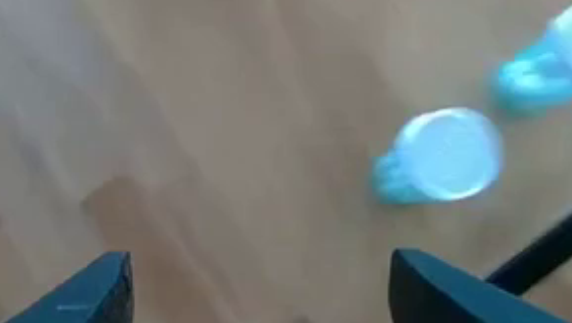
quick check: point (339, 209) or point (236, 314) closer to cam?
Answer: point (339, 209)
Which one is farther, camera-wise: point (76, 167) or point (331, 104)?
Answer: point (76, 167)
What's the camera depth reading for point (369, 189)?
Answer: about 25.2 cm
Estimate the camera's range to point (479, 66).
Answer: about 26.1 cm
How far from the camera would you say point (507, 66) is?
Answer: about 25.6 cm
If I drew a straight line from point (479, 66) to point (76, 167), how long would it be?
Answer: about 24.5 cm
